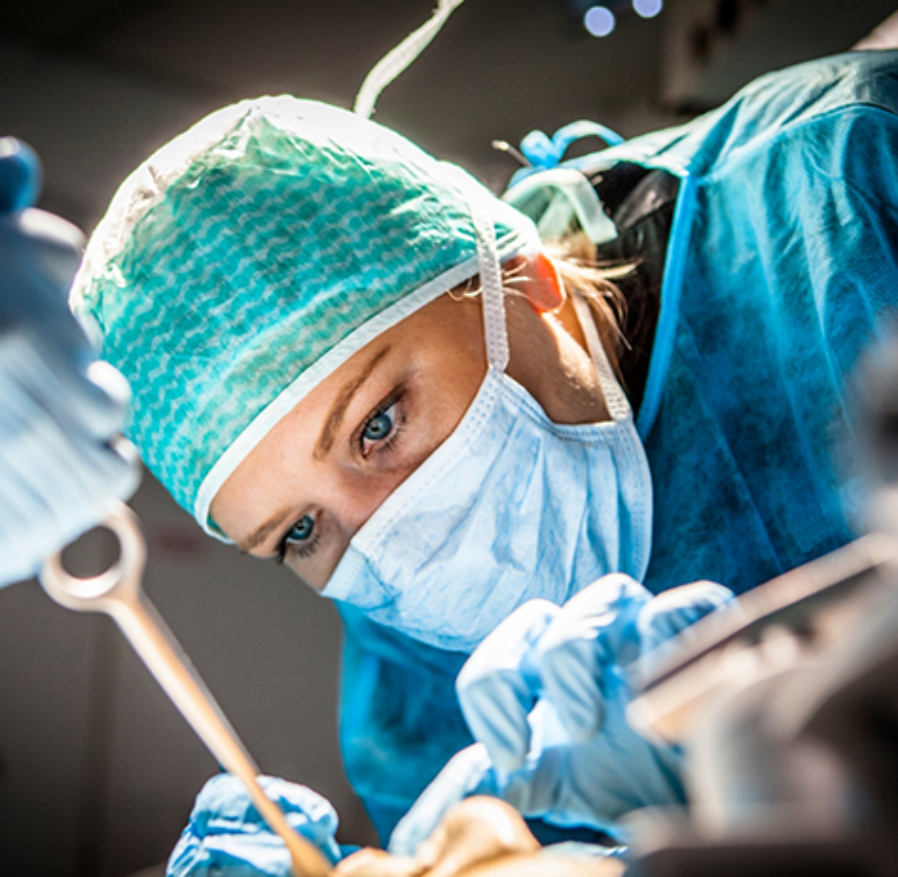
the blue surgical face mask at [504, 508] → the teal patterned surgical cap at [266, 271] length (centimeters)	14.4
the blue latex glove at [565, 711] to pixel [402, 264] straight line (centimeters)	21.2
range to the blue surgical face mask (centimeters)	49.0
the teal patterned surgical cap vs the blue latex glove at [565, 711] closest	blue latex glove
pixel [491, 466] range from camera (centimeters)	48.6
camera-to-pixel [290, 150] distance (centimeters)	49.4
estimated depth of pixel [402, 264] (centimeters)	48.6
